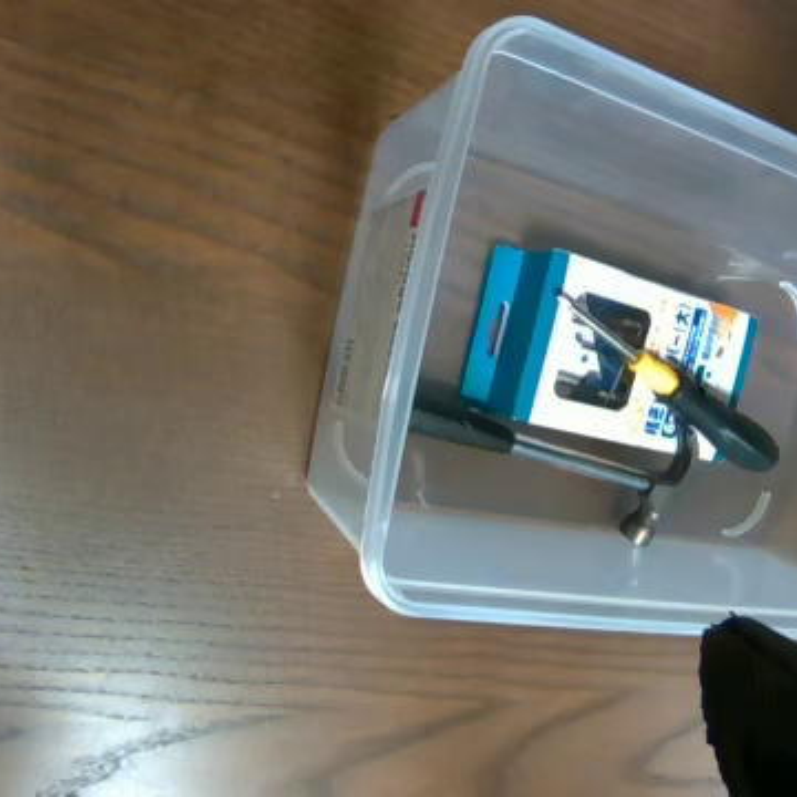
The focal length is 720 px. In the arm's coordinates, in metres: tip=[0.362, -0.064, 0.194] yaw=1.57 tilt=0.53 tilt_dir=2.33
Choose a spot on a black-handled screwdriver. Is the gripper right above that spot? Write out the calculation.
Black-handled screwdriver: at (740, 439)
Spot straight below the gripper: (153, 434)
Gap right in the image ≈ 0.263 m
Gap up in the image ≈ -0.008 m
Image right, in the arm's axes = (cos(yaw), sin(yaw)) = (cos(1.57), sin(1.57)) = (0.001, 1.000)
Image up, in the arm's axes = (-sin(yaw), cos(yaw)) = (-1.000, 0.001)
Move = gap right × image right + gap up × image up = 0.263 × (0.001, 1.000) + (-0.008) × (-1.000, 0.001) = (0.008, 0.263) m
New position = tip + move = (0.362, -0.064) + (0.008, 0.263) = (0.370, 0.199) m
Distance to move = √(0.008² + 0.263²) = 0.263 m
Lined up (within 0.02 m)? 0.263 ≥ 0.02, so no
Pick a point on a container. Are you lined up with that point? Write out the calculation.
Container: at (563, 151)
Spot straight below the gripper: (153, 434)
Gap right in the image ≈ 0.169 m
Gap up in the image ≈ 0.119 m
Image right, in the arm's axes = (cos(yaw), sin(yaw)) = (cos(1.57), sin(1.57)) = (0.001, 1.000)
Image up, in the arm's axes = (-sin(yaw), cos(yaw)) = (-1.000, 0.001)
Move = gap right × image right + gap up × image up = 0.169 × (0.001, 1.000) + 0.119 × (-1.000, 0.001) = (-0.119, 0.169) m
New position = tip + move = (0.362, -0.064) + (-0.119, 0.169) = (0.243, 0.105) m
Distance to move = √((-0.119)² + 0.169²) = 0.207 m
Lined up (within 0.02 m)? 0.207 ≥ 0.02, so no
